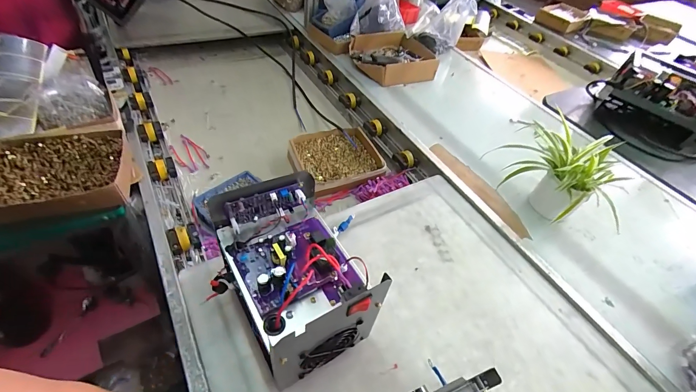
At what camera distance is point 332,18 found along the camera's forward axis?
3.881 feet

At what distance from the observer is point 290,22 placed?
156.5cm

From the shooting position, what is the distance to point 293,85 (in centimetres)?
117.0

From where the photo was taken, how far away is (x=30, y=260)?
2.488 ft

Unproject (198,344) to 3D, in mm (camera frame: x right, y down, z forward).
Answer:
(-225, 223, 506)

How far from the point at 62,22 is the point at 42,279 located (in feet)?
3.031

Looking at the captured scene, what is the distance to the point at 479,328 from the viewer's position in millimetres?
573

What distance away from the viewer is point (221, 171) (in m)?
0.878

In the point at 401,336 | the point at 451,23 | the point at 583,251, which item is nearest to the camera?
the point at 401,336

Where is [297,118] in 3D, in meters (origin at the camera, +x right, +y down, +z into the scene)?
(-0.163, -0.249, 1.080)

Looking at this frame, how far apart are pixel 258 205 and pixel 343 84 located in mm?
806

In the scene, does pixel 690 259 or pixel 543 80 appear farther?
pixel 543 80

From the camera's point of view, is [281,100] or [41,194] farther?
[281,100]

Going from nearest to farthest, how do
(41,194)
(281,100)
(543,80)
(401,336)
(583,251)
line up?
1. (401,336)
2. (41,194)
3. (583,251)
4. (281,100)
5. (543,80)

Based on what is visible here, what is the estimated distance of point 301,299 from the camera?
43.4cm

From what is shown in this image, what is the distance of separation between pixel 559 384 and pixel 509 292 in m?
0.155

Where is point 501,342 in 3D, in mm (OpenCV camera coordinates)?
(254, 242, 557)

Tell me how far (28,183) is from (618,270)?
1.152 meters

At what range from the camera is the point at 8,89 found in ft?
2.349

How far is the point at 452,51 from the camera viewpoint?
1292mm

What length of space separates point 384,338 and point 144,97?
94.4 cm

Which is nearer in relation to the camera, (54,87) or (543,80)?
(54,87)

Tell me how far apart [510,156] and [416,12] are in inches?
33.43
